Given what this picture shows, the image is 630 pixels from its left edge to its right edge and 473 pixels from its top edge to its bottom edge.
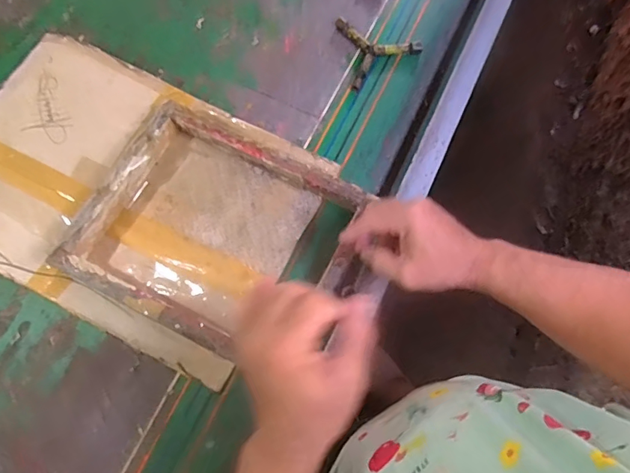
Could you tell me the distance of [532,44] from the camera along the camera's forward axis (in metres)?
1.773

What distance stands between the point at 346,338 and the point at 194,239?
332mm

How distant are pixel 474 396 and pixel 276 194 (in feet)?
1.216

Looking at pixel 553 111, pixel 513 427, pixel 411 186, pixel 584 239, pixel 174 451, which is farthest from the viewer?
pixel 553 111

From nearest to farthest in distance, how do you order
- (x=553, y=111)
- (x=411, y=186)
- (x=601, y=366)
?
(x=601, y=366), (x=411, y=186), (x=553, y=111)

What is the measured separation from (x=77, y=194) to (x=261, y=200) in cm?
26.0

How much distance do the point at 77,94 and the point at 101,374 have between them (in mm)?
408

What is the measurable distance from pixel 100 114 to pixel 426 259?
52.1 centimetres

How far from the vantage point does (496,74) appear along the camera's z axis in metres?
1.759

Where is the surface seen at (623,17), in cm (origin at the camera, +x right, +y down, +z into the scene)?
(122.0, -86.6, 181.5)

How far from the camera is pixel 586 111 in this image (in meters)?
1.749

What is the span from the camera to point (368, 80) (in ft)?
2.318

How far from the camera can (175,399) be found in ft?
1.801

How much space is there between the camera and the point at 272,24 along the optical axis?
0.753m

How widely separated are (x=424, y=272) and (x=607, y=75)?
5.534ft

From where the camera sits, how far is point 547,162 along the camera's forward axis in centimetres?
177.4

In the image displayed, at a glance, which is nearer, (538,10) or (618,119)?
(618,119)

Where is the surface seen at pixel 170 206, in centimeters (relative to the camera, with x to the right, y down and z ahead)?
(-20.0, -4.1, 63.5)

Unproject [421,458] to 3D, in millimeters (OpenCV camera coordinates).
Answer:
(79, 165, 339)

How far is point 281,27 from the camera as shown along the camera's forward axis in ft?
2.462

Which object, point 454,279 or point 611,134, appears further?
point 611,134

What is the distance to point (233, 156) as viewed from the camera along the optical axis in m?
0.661

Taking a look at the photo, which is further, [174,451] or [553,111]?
[553,111]
